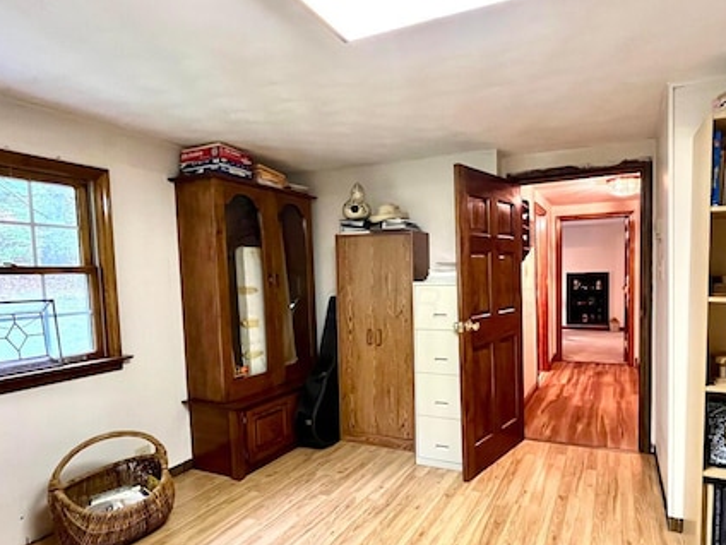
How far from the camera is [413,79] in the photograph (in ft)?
6.40

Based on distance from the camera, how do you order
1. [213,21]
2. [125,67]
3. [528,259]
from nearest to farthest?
[213,21] < [125,67] < [528,259]

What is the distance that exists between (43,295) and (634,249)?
19.5 ft

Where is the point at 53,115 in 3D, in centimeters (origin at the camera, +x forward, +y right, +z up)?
(257, -152, 77)

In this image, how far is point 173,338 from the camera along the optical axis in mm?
3064

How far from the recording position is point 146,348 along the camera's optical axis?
115 inches

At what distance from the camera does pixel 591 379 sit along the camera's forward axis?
4.73 metres

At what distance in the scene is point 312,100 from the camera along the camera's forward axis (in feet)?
7.35

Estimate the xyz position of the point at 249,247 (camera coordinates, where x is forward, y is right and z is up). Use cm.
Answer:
(320, -74, 15)

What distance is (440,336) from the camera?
2915 millimetres

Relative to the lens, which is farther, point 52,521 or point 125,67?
point 52,521

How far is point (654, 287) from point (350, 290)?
83.2 inches

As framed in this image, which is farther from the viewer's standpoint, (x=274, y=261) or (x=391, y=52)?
(x=274, y=261)

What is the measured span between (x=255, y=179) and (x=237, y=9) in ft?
5.72

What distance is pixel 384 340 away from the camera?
3267 millimetres

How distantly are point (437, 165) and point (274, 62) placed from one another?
1703 millimetres

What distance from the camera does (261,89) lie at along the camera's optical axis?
2133mm

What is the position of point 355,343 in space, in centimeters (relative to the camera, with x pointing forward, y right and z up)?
(339, -3, -55)

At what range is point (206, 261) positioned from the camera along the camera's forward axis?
297 centimetres

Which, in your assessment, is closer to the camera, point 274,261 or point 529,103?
point 529,103

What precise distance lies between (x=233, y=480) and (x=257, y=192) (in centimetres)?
187

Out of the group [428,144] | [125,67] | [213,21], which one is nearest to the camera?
[213,21]

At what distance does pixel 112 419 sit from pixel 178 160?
5.32 ft
